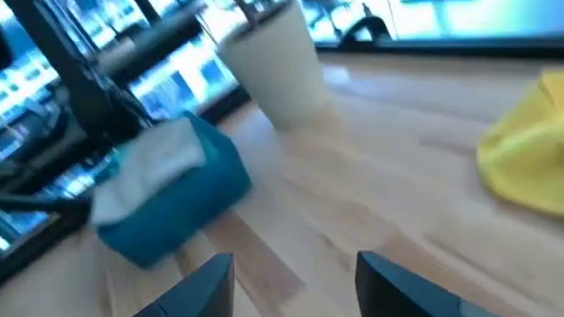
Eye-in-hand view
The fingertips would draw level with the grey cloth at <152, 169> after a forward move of 14 inches.
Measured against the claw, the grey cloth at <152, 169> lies left.
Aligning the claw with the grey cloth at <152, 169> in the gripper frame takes 6 inches left and 3 inches down.
